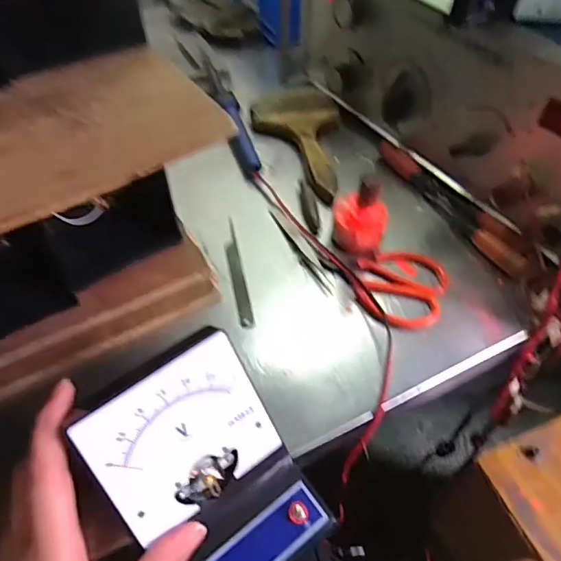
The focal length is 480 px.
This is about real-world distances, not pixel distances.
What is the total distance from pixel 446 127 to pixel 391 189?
9.1cm

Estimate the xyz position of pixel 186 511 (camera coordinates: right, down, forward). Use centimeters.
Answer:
(-5.1, 12.6, 26.2)

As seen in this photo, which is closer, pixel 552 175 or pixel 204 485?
pixel 204 485

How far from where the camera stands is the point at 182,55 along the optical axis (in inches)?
24.78

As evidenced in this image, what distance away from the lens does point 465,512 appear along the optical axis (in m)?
0.503

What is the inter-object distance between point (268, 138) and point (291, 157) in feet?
0.168

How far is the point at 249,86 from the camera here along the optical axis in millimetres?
655

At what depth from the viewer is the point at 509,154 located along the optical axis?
417 millimetres

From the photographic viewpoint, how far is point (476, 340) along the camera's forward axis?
0.448 metres

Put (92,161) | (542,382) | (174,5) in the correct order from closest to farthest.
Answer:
(92,161) → (174,5) → (542,382)

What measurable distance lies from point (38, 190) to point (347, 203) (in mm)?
255

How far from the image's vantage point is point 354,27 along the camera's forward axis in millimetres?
506

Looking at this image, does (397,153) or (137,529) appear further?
(397,153)

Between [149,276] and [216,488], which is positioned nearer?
[216,488]

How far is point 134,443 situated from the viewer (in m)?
0.247

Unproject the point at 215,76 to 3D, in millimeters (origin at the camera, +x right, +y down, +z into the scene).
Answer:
(-79, -250, 588)

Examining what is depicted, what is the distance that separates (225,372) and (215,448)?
43 mm

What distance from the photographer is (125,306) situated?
1.263ft

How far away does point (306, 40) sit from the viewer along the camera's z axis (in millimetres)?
581

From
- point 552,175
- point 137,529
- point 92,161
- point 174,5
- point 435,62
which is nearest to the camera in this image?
point 137,529

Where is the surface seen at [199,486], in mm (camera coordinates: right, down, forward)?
(-44, 113, 263)

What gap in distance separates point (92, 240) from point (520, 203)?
0.373 m

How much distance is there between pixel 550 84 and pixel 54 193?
1.173ft
